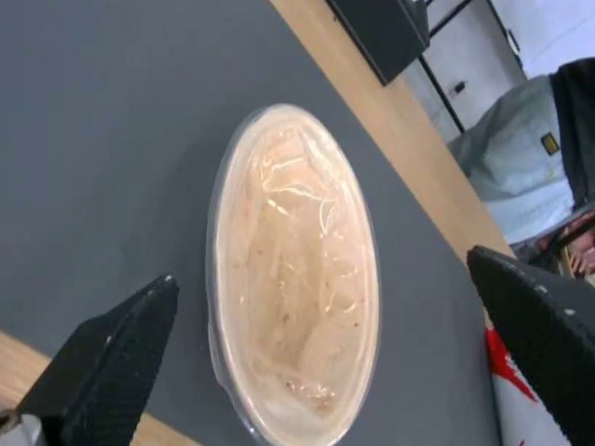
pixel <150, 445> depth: 18.8cm
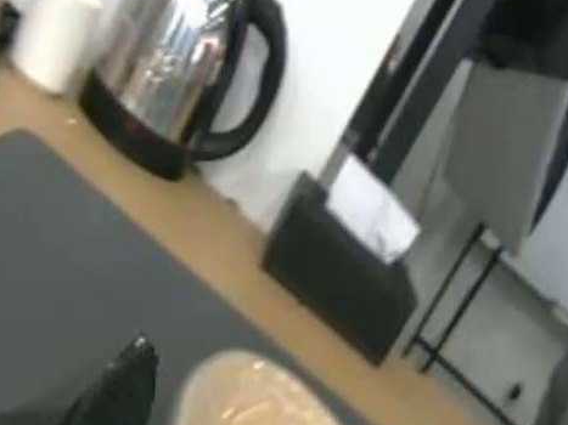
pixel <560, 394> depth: 134.0cm
